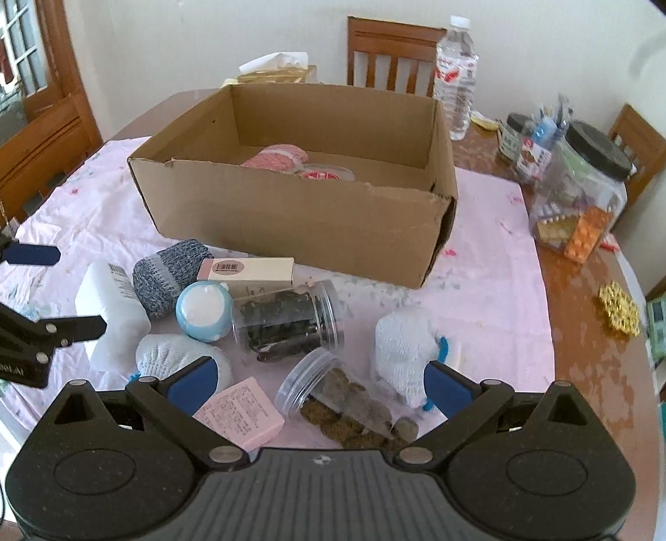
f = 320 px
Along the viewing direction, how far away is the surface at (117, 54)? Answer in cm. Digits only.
120.9

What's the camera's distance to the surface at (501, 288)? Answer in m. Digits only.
0.291

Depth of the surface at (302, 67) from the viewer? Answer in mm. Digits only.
516

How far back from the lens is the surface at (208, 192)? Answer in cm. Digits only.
25.5

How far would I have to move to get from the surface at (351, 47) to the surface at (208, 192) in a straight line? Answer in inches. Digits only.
46.1

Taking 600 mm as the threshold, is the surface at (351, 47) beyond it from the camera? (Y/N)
Y.

